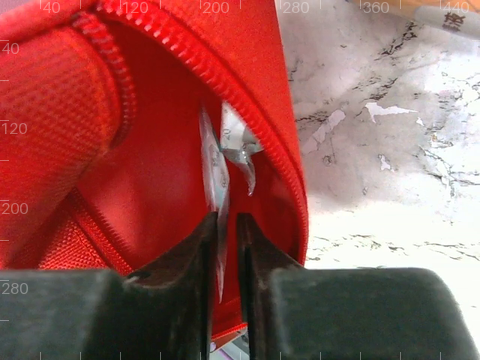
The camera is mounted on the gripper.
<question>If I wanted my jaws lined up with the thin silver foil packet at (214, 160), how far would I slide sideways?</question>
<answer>left by 0.4 centimetres</answer>
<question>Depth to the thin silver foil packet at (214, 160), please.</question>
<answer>12.1 centimetres</answer>
